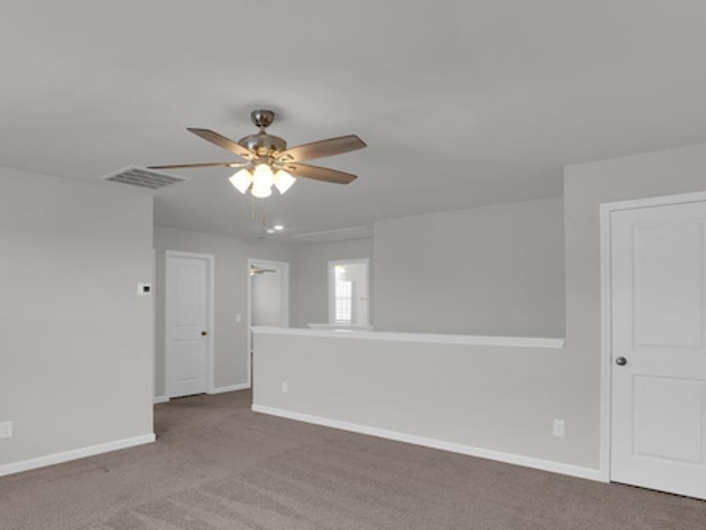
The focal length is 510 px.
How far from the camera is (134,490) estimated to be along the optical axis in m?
3.38

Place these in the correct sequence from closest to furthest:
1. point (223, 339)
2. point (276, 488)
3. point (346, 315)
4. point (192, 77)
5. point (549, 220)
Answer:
point (192, 77) < point (276, 488) < point (549, 220) < point (223, 339) < point (346, 315)

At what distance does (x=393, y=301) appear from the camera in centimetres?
641

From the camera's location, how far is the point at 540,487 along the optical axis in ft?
12.2

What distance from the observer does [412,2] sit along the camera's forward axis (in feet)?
6.19

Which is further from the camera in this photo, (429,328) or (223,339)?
(223,339)

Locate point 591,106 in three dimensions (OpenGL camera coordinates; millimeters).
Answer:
(1271, 847, -2951)

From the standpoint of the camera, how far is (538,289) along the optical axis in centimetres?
551

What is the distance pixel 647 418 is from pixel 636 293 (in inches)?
34.4

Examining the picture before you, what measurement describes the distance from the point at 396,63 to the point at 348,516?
8.40ft

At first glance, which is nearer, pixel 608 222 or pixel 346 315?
pixel 608 222

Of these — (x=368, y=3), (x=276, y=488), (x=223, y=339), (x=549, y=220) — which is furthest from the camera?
(x=223, y=339)

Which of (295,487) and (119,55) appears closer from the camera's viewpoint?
(119,55)

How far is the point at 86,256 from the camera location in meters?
4.27

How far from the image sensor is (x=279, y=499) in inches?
130

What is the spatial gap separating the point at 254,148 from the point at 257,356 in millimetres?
3727

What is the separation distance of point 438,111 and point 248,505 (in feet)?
8.79

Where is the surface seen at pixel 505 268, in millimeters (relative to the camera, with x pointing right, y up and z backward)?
(1621, -53, -5707)

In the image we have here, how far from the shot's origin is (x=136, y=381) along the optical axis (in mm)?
4586

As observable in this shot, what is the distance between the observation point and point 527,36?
85.6 inches

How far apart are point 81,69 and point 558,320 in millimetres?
4783

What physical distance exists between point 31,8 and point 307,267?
22.6ft

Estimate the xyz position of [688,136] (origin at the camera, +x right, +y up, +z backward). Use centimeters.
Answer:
(209, 80, -349)
